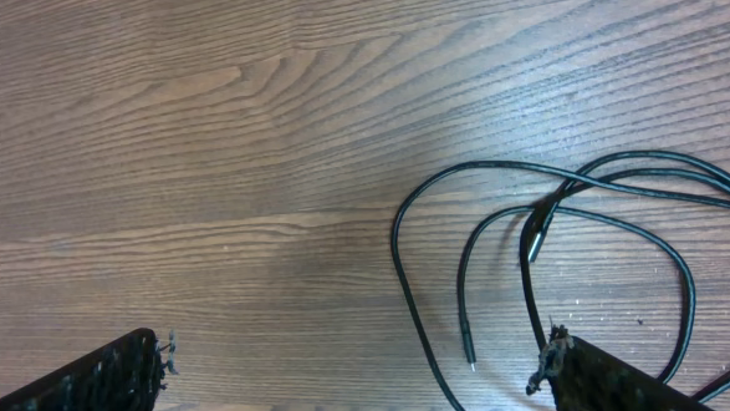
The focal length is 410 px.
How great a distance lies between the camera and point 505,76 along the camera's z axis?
28.3 cm

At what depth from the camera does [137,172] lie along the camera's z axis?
352mm

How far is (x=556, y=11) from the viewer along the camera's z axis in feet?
0.90

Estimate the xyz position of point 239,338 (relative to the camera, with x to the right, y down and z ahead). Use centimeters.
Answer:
(-10.8, 11.3, 34.3)

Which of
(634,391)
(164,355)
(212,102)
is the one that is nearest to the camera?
(634,391)

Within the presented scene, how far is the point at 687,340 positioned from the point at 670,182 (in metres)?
0.11

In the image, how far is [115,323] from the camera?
36.9cm

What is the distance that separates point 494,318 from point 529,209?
83mm

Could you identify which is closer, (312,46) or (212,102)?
(312,46)

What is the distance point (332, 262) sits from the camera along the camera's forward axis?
32.0cm

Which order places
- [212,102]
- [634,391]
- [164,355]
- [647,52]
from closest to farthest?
[634,391], [647,52], [212,102], [164,355]

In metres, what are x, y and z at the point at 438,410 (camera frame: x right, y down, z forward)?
(0.057, 0.158, 0.311)

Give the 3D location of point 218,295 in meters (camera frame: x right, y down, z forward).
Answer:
(-0.126, 0.077, 0.344)

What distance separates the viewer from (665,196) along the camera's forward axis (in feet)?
0.88

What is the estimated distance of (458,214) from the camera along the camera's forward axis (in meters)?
0.30

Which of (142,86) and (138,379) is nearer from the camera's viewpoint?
(138,379)

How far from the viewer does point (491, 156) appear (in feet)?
0.95

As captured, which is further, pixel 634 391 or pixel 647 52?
pixel 647 52

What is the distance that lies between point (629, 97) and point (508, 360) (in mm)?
200

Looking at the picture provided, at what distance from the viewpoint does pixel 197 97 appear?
0.33 m

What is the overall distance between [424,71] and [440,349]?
0.21 m

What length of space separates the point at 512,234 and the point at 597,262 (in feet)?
0.19

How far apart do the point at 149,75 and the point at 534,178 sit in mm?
321
